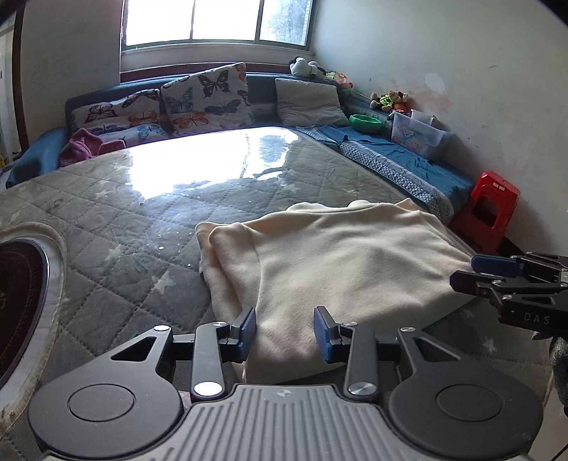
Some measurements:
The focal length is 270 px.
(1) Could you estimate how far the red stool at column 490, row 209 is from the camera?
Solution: I'd say 132.5 centimetres.
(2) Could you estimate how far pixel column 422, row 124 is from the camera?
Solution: I'd say 152.2 centimetres.
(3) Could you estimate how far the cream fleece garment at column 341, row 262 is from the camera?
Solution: I'd say 21.6 centimetres.
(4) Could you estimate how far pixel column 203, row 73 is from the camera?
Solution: I'd say 140.9 centimetres.
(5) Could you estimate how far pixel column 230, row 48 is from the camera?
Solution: I'd say 197.2 centimetres.
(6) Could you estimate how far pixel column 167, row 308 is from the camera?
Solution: I'd say 18.6 centimetres.
